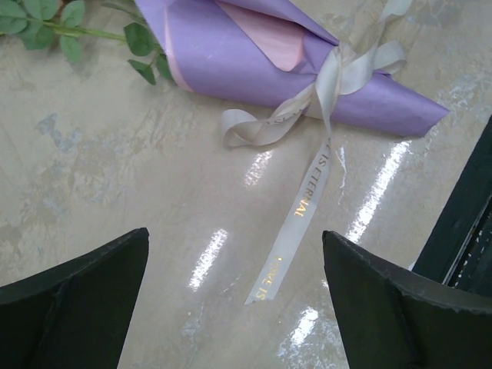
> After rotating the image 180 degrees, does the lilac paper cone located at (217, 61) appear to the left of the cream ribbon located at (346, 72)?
No.
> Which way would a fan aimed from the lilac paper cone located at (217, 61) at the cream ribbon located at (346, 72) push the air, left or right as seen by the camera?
Right.
